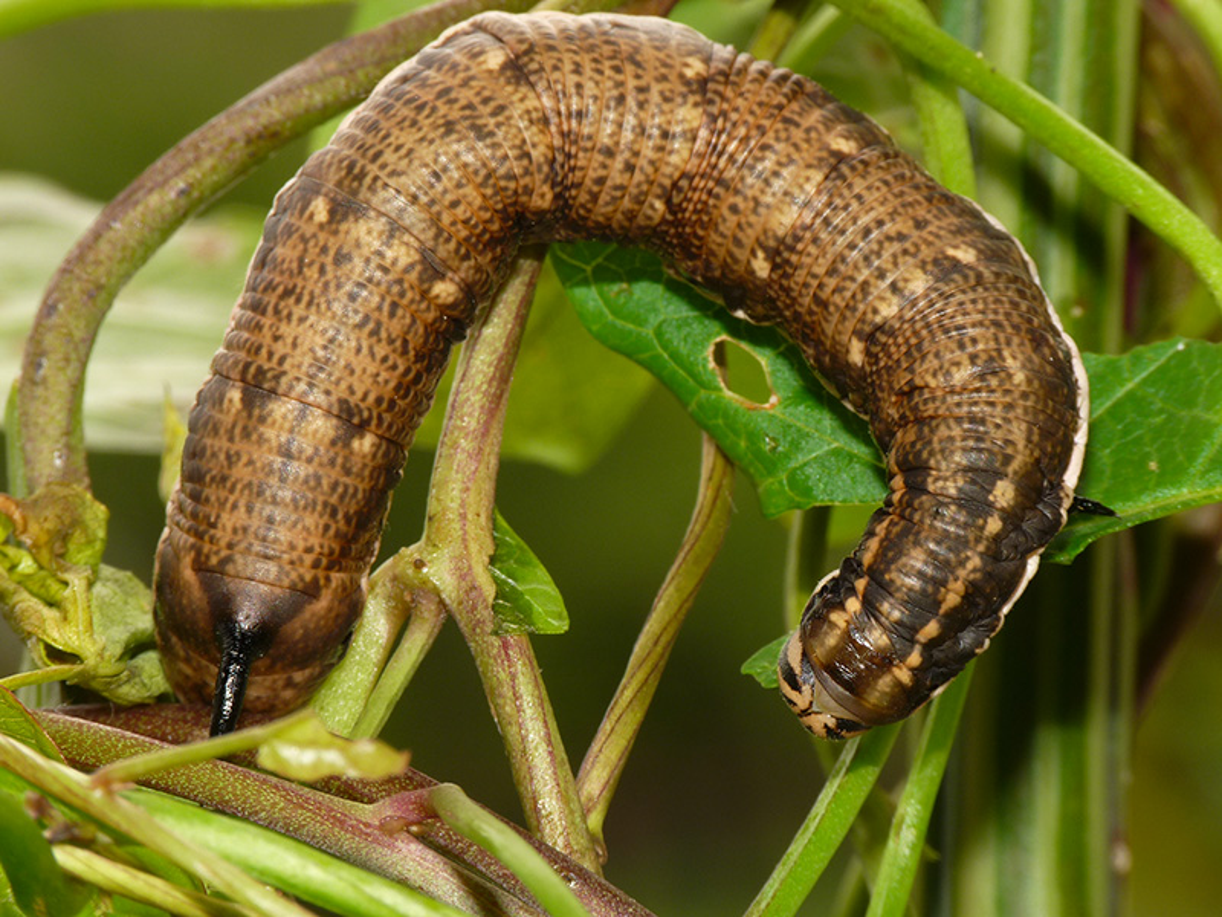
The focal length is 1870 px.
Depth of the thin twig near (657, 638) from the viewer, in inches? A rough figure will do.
I'd say 4 inches.
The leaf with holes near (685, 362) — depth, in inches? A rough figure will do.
I'd estimate 4 inches.
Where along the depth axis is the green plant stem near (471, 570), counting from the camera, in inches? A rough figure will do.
Close to 4 inches.
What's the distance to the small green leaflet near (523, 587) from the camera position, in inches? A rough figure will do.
It's 4 inches away.
